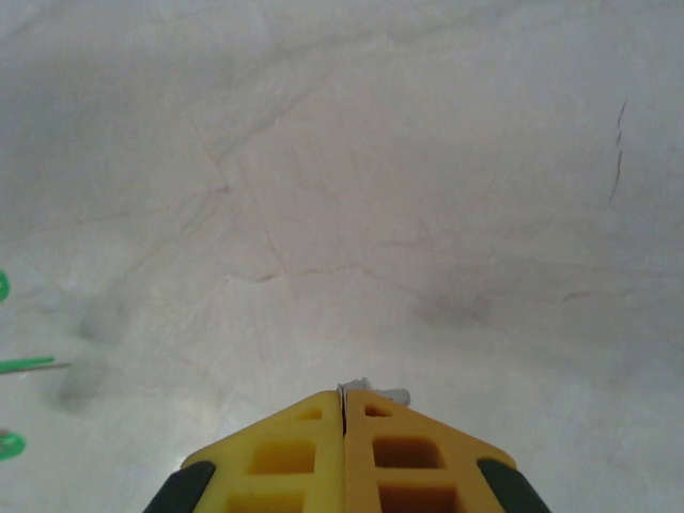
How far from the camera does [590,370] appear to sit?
170mm

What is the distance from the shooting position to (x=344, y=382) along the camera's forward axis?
194mm

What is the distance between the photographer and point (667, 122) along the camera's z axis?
0.578 ft

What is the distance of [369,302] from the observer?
0.644 ft

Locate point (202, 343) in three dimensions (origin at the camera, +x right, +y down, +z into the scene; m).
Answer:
(-0.069, 0.044, 0.214)

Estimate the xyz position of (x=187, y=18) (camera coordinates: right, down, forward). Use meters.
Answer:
(-0.089, -0.143, 0.248)

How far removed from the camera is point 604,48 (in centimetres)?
18.7

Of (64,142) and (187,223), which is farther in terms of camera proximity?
(64,142)

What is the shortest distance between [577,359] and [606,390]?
15 mm

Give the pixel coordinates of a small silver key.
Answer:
(400, 397)

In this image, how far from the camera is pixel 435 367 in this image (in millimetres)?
185

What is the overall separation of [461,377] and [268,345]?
0.298 feet

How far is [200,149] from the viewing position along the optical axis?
0.762 ft

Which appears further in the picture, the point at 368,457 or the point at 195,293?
the point at 195,293

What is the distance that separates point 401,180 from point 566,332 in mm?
98

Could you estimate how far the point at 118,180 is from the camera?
0.799ft

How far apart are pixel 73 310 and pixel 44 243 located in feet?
0.158

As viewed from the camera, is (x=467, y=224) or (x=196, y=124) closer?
(x=467, y=224)
